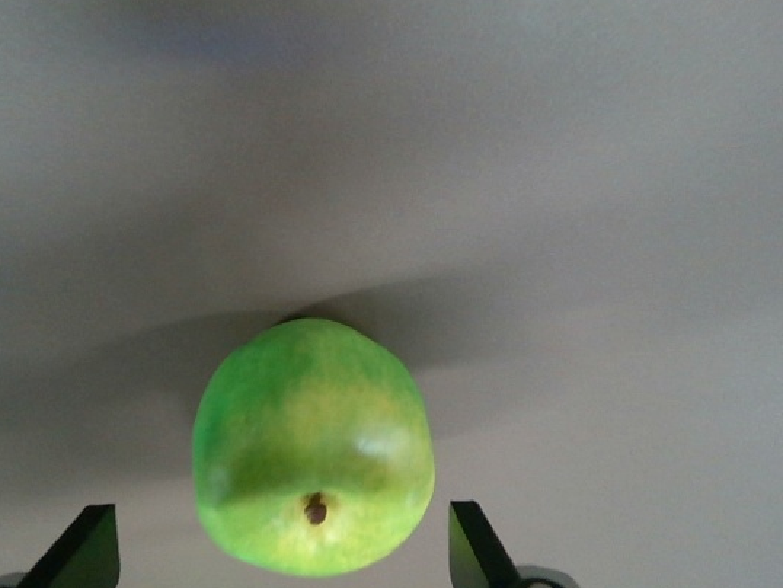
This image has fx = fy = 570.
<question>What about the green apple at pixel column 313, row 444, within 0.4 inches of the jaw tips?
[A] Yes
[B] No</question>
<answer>B</answer>
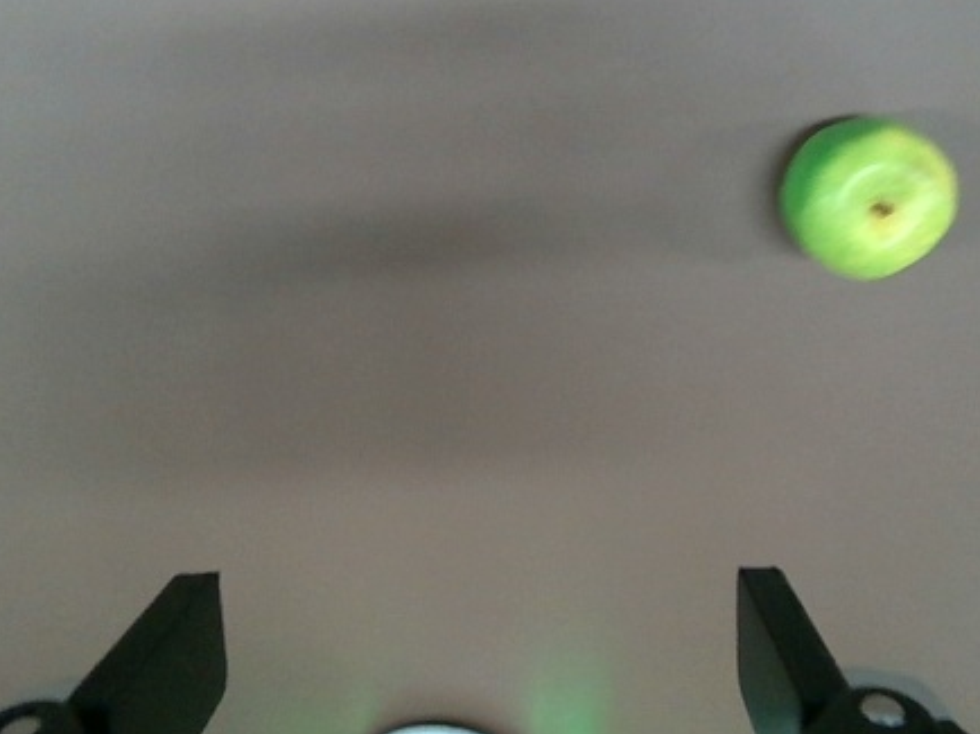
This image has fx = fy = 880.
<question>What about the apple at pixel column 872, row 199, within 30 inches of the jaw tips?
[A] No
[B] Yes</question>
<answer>B</answer>
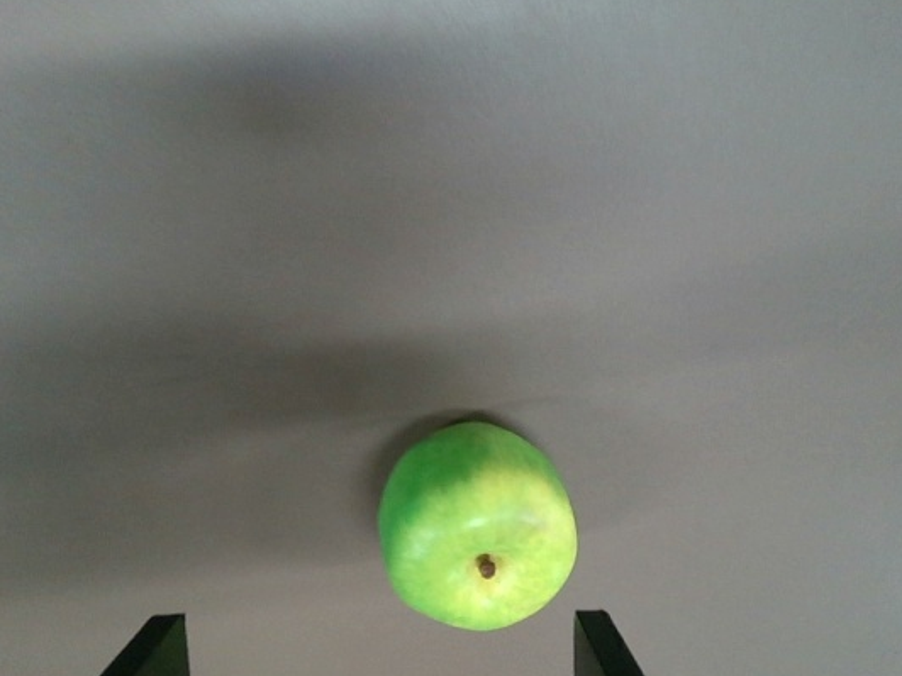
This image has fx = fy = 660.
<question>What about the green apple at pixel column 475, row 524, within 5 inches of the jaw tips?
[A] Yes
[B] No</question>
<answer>A</answer>
